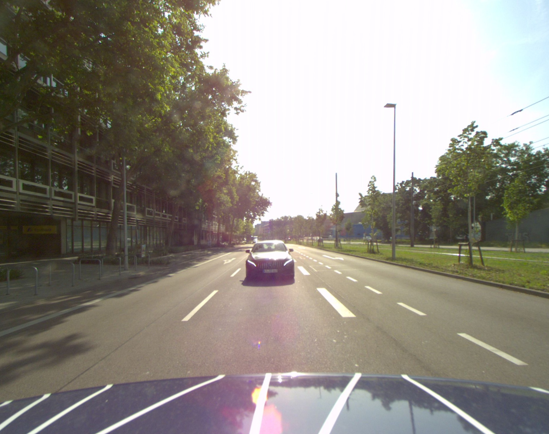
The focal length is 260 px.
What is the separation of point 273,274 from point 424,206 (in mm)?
67049

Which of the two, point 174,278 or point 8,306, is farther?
point 174,278

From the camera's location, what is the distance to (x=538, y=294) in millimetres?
6325

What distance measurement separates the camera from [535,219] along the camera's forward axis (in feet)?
133

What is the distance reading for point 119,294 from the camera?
8471mm

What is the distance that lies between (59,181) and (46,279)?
14.0 meters

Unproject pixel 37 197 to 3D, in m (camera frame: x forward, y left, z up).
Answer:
(19.01, 17.24, 1.36)

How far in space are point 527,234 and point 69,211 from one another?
59592 millimetres

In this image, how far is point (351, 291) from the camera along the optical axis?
7.80m

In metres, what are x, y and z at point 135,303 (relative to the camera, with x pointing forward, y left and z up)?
(6.97, 3.81, -2.38)

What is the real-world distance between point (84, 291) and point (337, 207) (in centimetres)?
2570

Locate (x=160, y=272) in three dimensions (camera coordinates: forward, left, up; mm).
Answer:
(14370, 6372, -3101)

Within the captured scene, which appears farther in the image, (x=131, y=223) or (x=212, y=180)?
(x=131, y=223)

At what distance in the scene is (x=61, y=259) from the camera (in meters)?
20.0

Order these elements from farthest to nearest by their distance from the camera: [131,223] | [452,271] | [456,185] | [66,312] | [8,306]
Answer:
[131,223] > [456,185] > [452,271] > [8,306] > [66,312]

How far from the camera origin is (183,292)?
8258mm

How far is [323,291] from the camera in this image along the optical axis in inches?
310

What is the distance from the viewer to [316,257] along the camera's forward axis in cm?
2061

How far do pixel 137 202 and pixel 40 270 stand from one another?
21.1 metres

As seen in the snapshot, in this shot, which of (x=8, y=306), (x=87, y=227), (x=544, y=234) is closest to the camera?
(x=8, y=306)

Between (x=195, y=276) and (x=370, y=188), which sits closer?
(x=195, y=276)

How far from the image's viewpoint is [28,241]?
2075 cm

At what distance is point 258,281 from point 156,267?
30.7 feet
